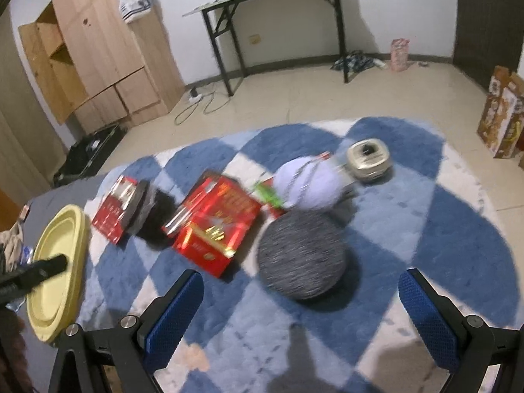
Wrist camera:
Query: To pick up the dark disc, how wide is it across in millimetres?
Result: 77 mm
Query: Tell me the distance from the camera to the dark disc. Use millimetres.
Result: 199 mm
